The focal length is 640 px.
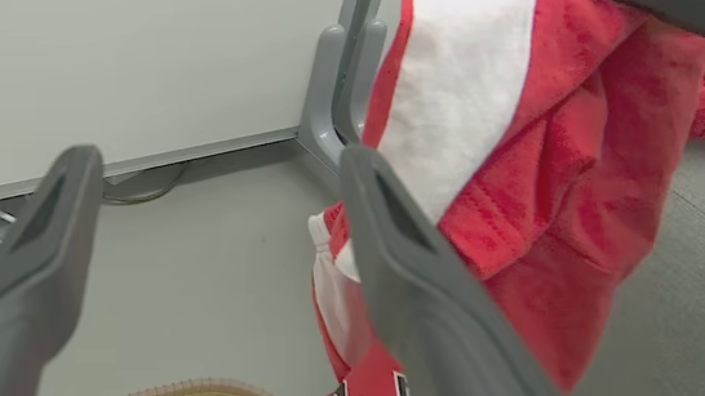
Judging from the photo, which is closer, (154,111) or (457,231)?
(457,231)

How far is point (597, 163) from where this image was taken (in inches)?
8.28

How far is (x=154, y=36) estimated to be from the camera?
672 mm

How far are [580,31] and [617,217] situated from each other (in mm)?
64

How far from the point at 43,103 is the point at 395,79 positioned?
1.895 feet

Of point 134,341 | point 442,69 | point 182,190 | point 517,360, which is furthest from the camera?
point 182,190

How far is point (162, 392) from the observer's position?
44.8cm

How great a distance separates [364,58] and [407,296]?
0.856 m

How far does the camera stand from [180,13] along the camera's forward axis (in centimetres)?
67.3

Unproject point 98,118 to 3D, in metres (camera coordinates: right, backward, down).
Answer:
(-0.294, -0.692, -0.091)

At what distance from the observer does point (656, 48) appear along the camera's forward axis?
19.9cm

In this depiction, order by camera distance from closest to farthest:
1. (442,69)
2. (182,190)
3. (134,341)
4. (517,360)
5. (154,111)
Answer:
(517,360) → (442,69) → (134,341) → (154,111) → (182,190)

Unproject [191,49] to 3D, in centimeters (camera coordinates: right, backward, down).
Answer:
(-18.9, -71.4, -17.5)

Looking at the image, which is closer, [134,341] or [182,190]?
[134,341]

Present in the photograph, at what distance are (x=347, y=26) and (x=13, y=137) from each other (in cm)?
45.6

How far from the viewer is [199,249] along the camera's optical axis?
0.790 m

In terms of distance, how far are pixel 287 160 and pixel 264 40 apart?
0.253 m

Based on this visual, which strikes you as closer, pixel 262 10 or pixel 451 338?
pixel 451 338

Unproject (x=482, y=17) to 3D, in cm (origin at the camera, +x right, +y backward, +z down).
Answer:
(3.6, -17.9, -5.0)

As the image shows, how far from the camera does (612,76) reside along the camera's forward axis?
0.207 metres

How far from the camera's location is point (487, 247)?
196 mm

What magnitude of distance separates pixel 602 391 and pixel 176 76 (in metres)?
0.526

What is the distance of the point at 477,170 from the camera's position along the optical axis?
0.631 ft
